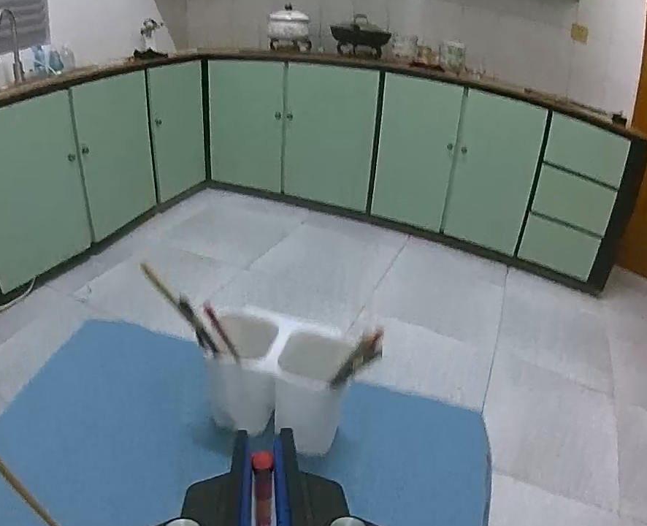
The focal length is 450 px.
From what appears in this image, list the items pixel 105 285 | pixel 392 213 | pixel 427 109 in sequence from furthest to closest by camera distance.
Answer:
pixel 392 213, pixel 427 109, pixel 105 285

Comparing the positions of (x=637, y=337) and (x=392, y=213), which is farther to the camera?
(x=392, y=213)

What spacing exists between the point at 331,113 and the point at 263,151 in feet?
1.414

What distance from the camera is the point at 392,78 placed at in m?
1.825

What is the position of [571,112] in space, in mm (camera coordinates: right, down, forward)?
(1022, -641, 1563)

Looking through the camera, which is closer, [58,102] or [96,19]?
[58,102]

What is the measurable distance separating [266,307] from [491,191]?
1.105 meters

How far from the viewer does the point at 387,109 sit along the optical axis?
1.904 meters

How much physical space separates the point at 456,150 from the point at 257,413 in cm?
168.5

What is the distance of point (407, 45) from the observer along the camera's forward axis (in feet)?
6.051

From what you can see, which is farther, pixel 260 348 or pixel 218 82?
pixel 218 82

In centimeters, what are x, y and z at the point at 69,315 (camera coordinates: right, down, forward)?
(-88.3, 16.6, 137.6)

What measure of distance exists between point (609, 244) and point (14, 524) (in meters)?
2.145

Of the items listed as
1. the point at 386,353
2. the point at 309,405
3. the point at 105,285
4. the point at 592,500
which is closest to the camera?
the point at 309,405

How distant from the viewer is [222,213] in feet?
7.150

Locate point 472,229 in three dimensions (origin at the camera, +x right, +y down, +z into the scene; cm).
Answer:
(68.7, -16.8, 198.4)

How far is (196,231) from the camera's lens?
78.91 inches

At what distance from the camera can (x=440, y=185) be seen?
1964 mm

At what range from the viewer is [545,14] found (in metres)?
1.830

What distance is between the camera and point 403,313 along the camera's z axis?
5.139 ft

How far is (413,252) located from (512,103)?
0.797m

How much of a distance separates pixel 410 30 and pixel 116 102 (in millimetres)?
1529

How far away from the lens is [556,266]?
1869mm
